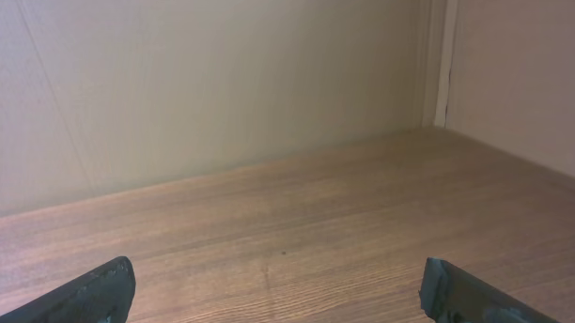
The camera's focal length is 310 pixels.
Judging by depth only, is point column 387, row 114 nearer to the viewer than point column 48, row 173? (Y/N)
N
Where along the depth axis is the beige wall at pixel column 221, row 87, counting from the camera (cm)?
58 centimetres from the camera.
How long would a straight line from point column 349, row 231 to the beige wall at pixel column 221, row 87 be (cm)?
I'd say 36 centimetres.
